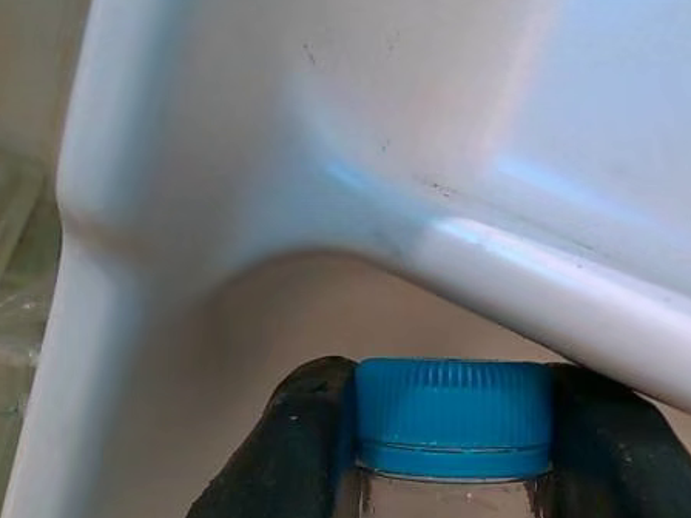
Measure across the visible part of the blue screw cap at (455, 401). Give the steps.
Actual span ≈ 1.7 cm
Endpoints: (455, 359), (455, 480)
Apparent span = 480 − 359 = 121 px
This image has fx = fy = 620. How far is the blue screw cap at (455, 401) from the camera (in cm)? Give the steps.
Distance from the camera = focal length × actual span ÷ apparent span = 620 × 1.7 ÷ 121 = 8.7 cm
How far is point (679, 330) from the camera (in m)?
0.06
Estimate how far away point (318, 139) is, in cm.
7.5
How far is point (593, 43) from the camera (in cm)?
10.2
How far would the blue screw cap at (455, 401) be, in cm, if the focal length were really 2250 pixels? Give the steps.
Distance from the camera = focal length × actual span ÷ apparent span = 2250 × 1.7 ÷ 121 = 31.6 cm
